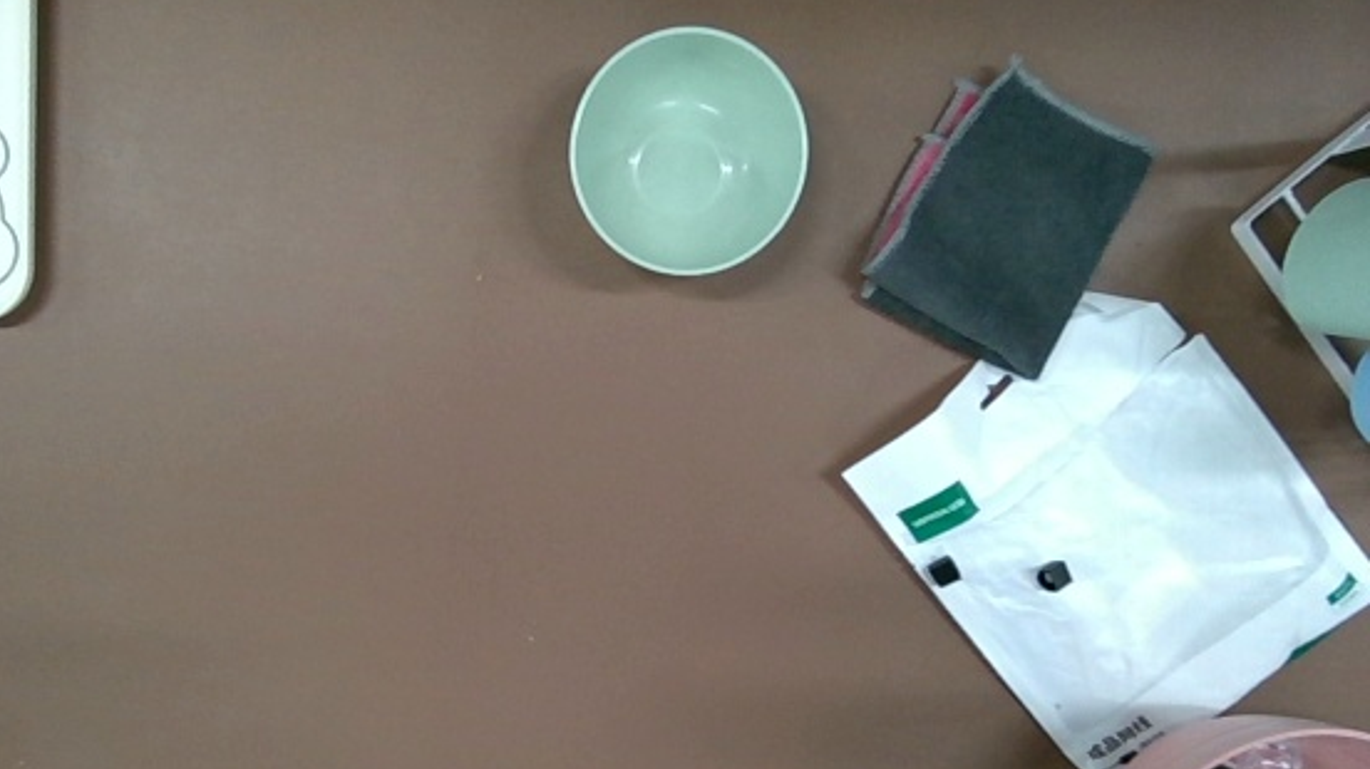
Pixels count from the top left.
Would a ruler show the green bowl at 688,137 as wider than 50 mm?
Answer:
Yes
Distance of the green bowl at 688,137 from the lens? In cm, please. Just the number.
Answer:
52
